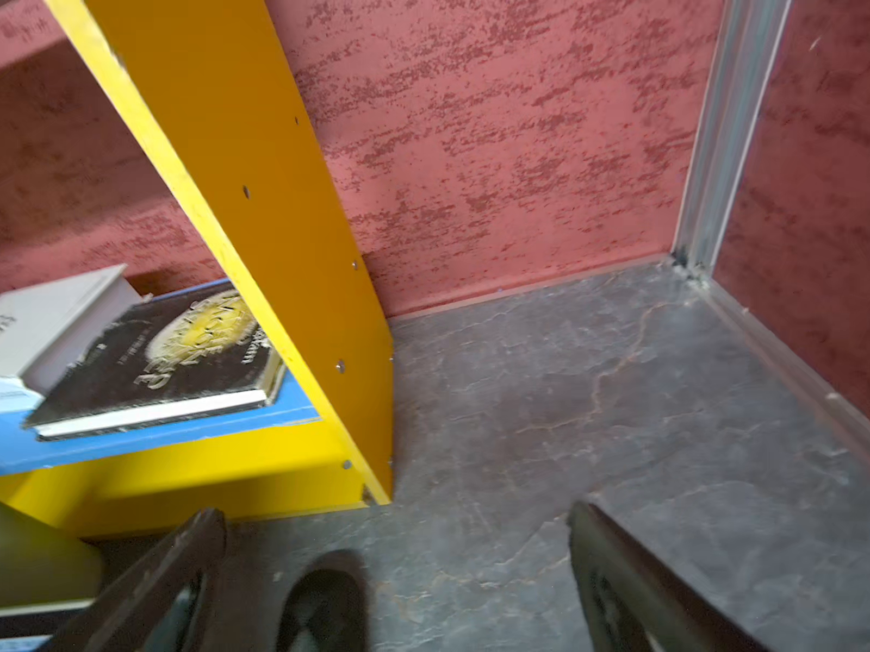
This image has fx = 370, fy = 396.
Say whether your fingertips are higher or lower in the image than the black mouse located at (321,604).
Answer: The fingertips are higher in the image.
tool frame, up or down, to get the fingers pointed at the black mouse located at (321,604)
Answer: The gripper should go down.
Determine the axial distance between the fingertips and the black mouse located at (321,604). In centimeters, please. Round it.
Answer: 8 cm more.
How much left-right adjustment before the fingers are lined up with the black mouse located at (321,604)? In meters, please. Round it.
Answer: Around 0.05 m left.
